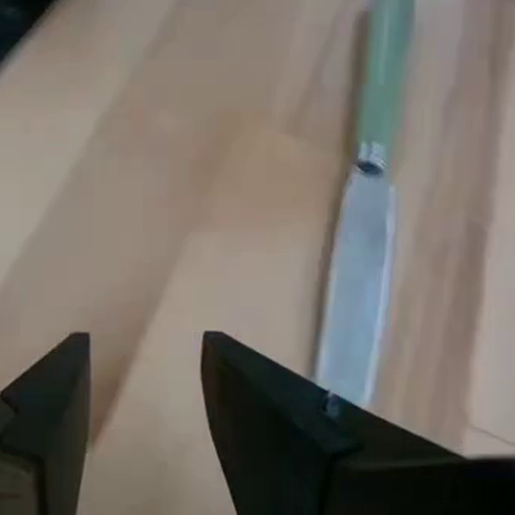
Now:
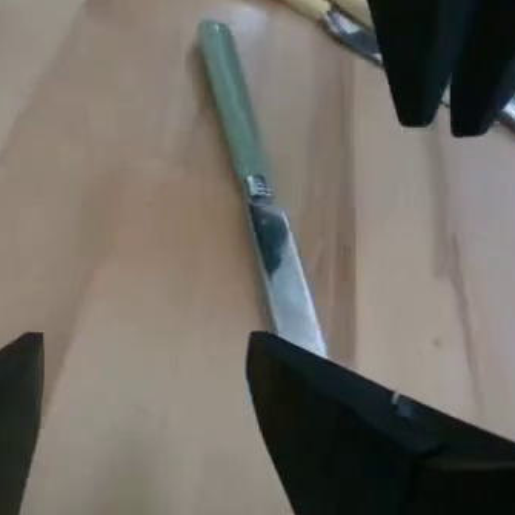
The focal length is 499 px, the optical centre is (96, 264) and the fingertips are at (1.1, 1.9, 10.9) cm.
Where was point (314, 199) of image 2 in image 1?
[442, 173]
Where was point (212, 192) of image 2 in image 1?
[323, 164]
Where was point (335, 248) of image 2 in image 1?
[463, 228]
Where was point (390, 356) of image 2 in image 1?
out of view
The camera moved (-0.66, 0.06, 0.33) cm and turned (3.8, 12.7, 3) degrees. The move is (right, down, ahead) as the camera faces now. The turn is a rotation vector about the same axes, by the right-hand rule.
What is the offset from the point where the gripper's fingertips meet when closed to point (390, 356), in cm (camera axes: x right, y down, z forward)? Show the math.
Same point in image 1: out of view, so can't triangulate
Depth ≈ 16.8 cm
Right of the camera = (x − centre x) × depth ÷ focal length = (390 − 96) × 16.8 ÷ 499 = 9.9 cm
Down from the camera = (y − centre y) × depth ÷ focal length = (356 − 264) × 16.8 ÷ 499 = 3.1 cm
From the fingertips = (right, down, depth) − fingertips = (9.9, 3.1, 16.8) − (1.1, 1.9, 10.9) = (8.8, 1.2, 5.9) cm
Would the fingertips close on that exact spot? no
